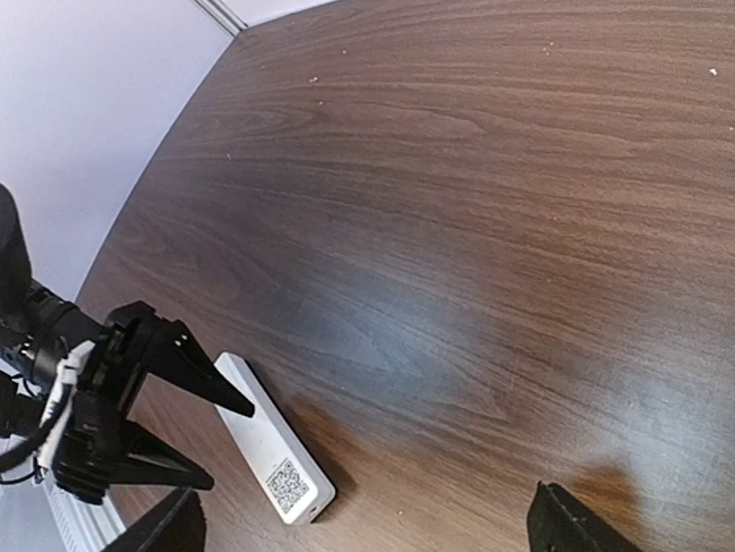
farther one between the point at x=180, y=428 and the point at x=647, y=238: The point at x=180, y=428.
nearest to cam (the point at x=114, y=387|the point at x=640, y=48): The point at x=114, y=387.
the point at x=411, y=167 depth estimate: 34.2 cm.
the point at x=239, y=371 distance from lens: 32.5 cm.
the point at x=129, y=42 camera distance: 66.6 cm.
the point at x=180, y=428 ↔ the point at x=411, y=167 distance: 30.4 cm.
